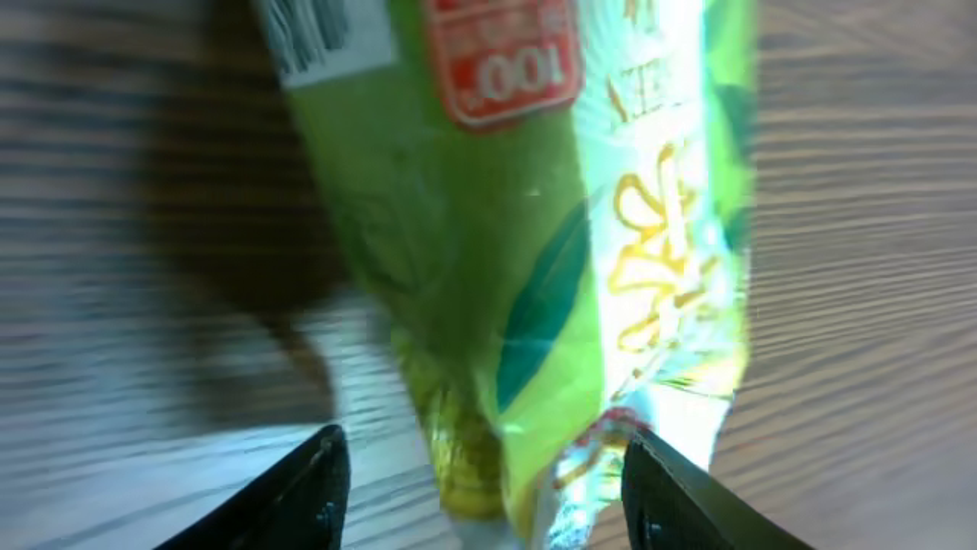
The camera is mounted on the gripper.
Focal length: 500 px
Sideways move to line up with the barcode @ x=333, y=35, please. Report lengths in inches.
Maybe 0.7 inches left.
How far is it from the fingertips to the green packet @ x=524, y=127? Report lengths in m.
I estimate 0.064 metres.
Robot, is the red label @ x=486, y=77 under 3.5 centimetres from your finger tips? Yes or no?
No
